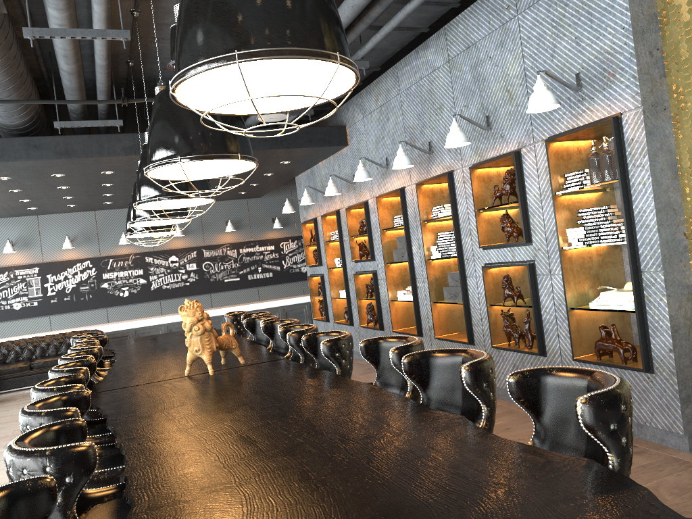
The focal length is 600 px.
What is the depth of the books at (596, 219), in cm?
465.7
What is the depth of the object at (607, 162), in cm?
443.8
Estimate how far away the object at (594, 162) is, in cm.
454.6
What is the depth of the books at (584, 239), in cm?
474.6
